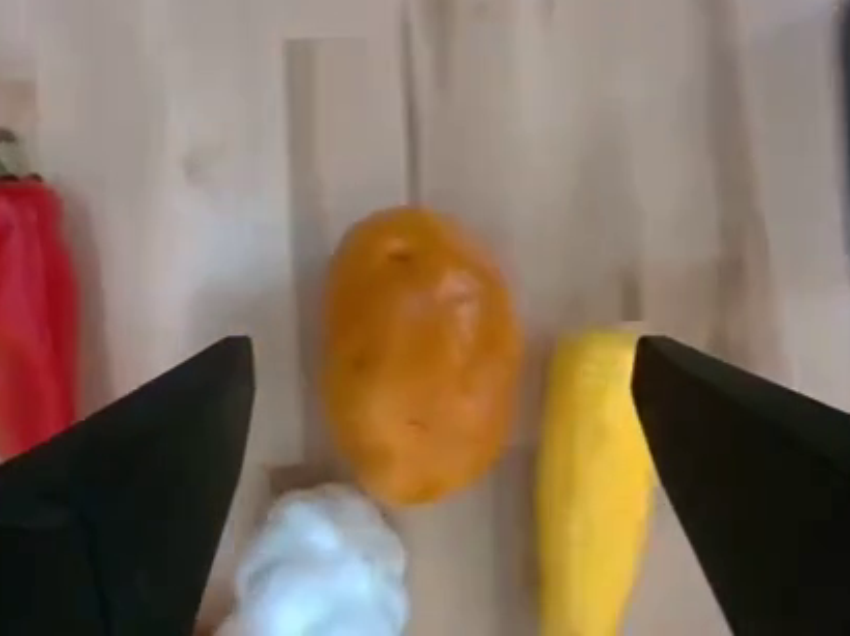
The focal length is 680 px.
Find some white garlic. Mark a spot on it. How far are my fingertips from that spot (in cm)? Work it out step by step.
Where the fingertips would meet: at (463, 374), depth ≈ 10.9 cm
White garlic: at (320, 554), depth ≈ 20.4 cm
Forward = object depth − fingertip depth = 20.4 − 10.9 = 9.5 cm
Right of the fingertips ≈ -3.4 cm
Down from the fingertips ≈ 7.1 cm
Distance = √(forward² + right² + down²) = √(9.5² + (-3.4)² + 7.1²) = 12.3 cm
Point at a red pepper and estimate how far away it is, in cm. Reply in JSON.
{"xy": [13, 307], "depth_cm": 20.5}
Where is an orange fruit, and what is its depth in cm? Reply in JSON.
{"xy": [421, 378], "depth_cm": 19.4}
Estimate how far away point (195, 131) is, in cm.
24.2
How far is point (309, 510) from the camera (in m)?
0.215
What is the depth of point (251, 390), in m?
0.107
